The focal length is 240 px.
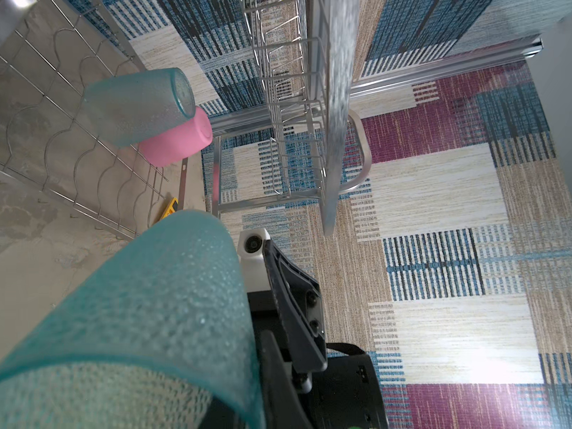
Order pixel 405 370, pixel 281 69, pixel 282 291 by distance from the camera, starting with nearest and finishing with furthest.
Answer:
pixel 282 291
pixel 281 69
pixel 405 370

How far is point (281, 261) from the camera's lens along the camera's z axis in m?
0.164

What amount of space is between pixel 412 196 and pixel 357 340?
40.5 centimetres

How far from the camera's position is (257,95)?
705 mm

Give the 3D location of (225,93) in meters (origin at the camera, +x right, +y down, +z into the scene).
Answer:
(-0.177, -0.322, 0.654)

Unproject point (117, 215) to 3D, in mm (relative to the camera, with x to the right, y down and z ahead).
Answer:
(-276, 2, 356)

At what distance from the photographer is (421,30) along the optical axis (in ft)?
1.884

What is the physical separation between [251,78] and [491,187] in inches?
26.78

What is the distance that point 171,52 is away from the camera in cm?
47.8

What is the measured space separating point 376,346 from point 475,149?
1.838 ft

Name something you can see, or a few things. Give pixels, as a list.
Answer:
- see-through teal cup (162, 304)

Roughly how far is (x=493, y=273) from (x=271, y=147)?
26.16 inches

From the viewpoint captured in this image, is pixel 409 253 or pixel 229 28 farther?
pixel 409 253

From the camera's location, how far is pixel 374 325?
709 millimetres

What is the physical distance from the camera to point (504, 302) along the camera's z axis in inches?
26.88

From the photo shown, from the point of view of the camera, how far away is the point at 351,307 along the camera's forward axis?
71.7 cm

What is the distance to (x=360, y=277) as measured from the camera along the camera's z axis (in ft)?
2.358

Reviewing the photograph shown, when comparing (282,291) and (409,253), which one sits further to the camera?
(409,253)
